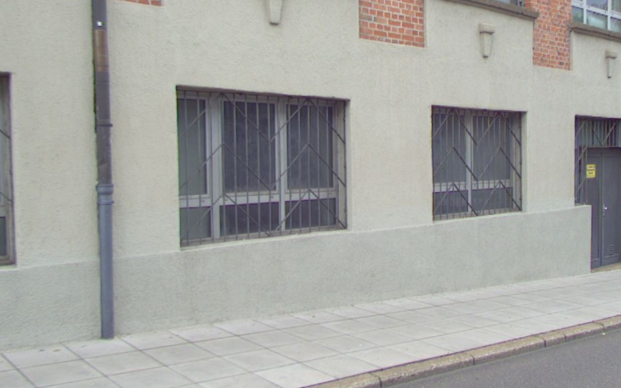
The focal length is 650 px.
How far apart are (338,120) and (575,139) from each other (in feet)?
17.7

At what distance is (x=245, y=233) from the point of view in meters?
7.33

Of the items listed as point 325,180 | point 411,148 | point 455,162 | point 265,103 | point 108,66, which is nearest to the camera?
point 108,66

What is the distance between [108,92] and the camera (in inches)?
232

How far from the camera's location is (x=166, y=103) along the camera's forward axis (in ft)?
21.0

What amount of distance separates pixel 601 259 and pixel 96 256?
10.0 m

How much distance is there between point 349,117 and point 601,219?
275 inches

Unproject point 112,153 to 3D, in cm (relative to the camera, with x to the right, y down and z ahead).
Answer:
(-180, -35, 593)

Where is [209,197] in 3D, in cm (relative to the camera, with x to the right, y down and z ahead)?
(-108, 4, 702)

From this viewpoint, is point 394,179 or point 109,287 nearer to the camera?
point 109,287

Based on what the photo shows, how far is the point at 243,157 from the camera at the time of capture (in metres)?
7.22

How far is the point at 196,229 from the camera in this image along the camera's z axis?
23.5 ft

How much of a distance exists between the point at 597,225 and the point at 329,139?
693 centimetres

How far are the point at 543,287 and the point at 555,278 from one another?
1.17 metres

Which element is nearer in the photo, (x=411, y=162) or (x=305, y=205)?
(x=305, y=205)

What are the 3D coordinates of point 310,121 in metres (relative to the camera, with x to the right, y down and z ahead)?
(0.01, -0.85, 7.85)

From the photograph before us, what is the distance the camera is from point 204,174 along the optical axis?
23.2ft

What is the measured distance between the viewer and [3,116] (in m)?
5.74

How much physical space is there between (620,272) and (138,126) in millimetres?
9407

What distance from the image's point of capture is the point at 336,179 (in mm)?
8104

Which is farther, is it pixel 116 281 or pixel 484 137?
pixel 484 137

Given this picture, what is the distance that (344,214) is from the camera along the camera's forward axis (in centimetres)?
817

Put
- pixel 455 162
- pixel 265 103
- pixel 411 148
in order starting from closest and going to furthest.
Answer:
pixel 265 103, pixel 411 148, pixel 455 162
